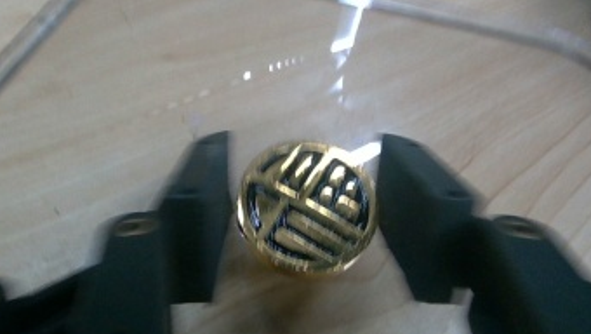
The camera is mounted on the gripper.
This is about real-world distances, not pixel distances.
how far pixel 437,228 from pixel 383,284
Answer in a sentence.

They're about 4.7 cm apart.

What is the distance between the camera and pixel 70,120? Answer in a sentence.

It's 13.1 cm away.

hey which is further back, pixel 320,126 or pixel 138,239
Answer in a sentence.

I'd go with pixel 320,126.

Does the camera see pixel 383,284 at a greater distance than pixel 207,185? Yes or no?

Yes.

